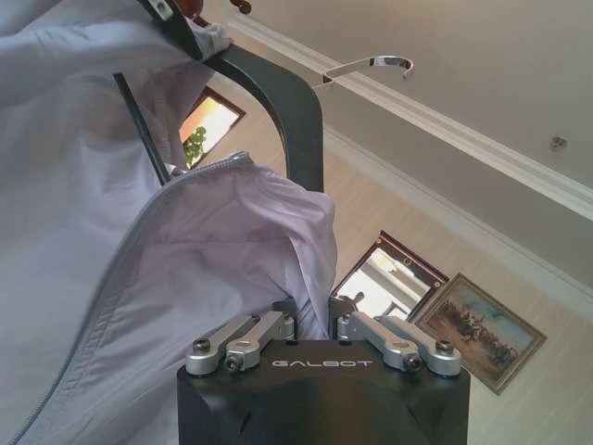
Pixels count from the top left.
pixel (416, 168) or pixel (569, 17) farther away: Pixel (416, 168)
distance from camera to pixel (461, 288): 3.2 meters
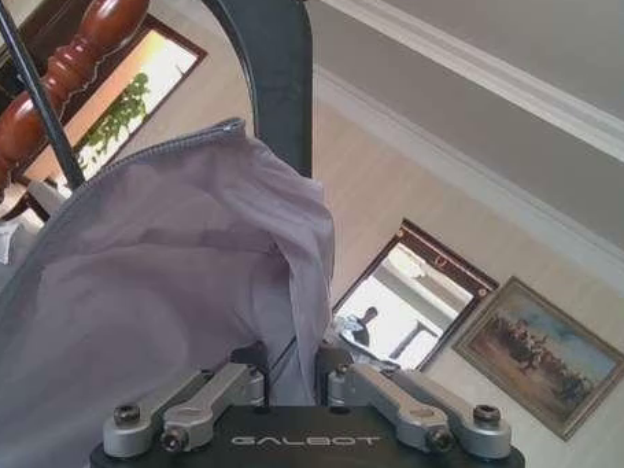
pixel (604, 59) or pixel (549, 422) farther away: Pixel (549, 422)
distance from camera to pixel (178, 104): 4.7 meters
